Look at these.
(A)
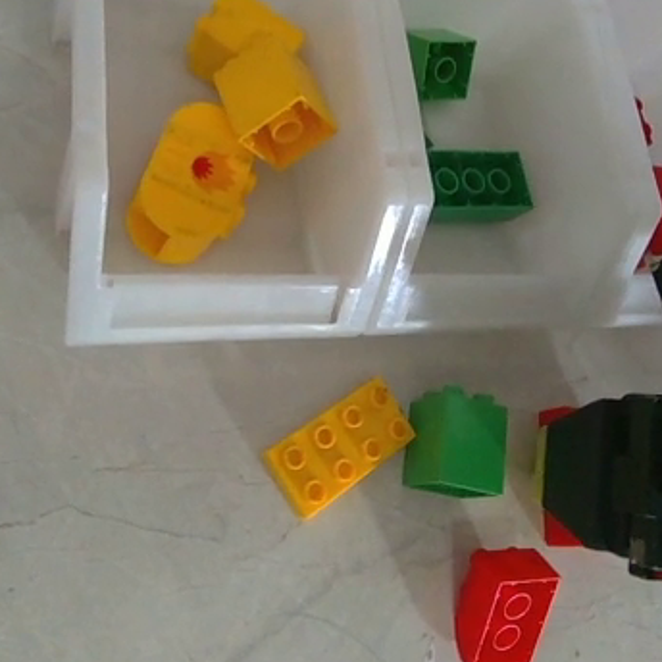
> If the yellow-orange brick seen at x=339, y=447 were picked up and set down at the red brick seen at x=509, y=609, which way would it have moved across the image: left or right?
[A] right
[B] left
A
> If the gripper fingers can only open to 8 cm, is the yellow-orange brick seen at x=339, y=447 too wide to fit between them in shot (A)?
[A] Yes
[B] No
B
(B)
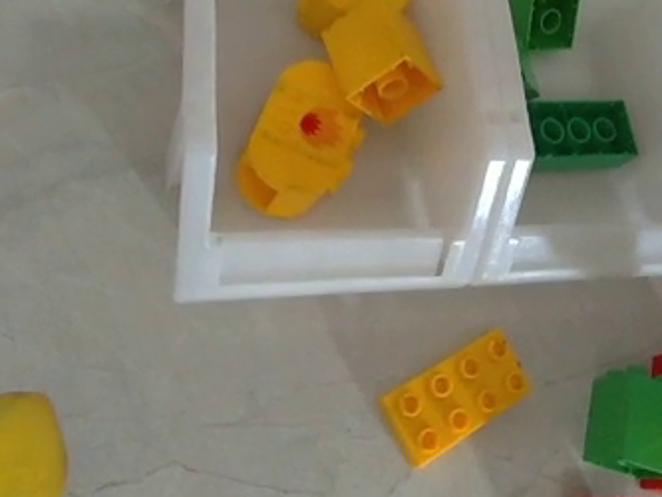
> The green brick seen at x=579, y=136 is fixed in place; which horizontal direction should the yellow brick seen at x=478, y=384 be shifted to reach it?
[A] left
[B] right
B
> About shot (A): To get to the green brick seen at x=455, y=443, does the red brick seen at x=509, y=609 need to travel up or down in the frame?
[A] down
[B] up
B
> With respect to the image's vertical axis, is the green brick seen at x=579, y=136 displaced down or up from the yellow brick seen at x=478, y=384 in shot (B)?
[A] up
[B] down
A
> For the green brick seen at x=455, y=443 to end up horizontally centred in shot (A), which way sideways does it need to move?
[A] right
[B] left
B
